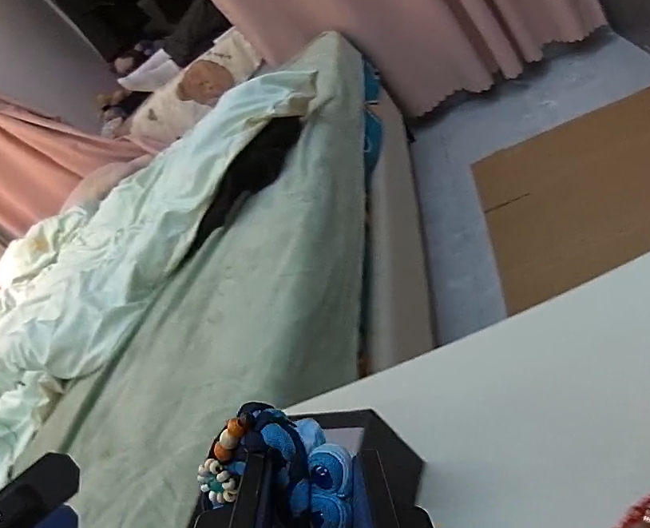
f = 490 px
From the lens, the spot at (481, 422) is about 9.6 in away.
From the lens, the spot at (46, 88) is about 74.9 in away.
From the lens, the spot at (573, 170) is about 40.1 in away.
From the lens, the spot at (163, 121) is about 69.5 in away.
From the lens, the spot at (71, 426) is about 23.0 in away.
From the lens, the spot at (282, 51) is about 60.1 in away.
